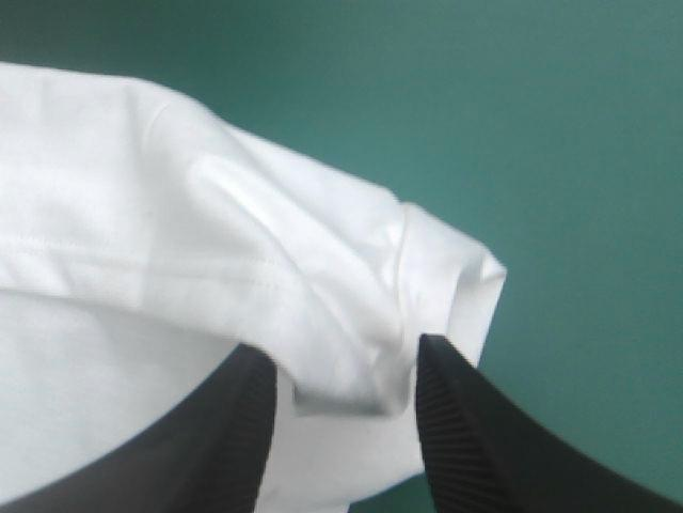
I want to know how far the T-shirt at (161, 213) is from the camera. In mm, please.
Roughly 177 millimetres.

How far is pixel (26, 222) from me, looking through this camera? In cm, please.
Roughly 18.2 centimetres.

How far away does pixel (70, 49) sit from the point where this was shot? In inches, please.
Roughly 9.0 inches.

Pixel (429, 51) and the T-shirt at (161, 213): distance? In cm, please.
Roughly 12.7 centimetres.

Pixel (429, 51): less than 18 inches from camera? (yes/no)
Yes.

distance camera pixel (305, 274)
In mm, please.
Roughly 165 millimetres.

